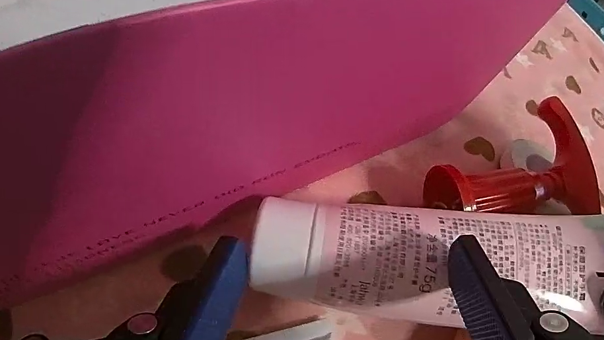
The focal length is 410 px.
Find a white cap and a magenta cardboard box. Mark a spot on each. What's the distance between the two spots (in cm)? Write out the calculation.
White cap: at (279, 241), depth: about 11.9 cm
Magenta cardboard box: at (110, 8), depth: about 17.5 cm
Difference across the image: about 14.1 cm
Depth difference = 17.5 - 11.9 = 5.6 cm
Distance = sqrt(difference across the image^2 + depth difference^2) = sqrt(14.1^2 + 5.6^2) = 15.2 cm
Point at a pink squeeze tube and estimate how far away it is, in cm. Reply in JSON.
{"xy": [374, 259], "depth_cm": 12.1}
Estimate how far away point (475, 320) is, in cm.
9.1
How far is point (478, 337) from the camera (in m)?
0.087
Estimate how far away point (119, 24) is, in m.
0.047
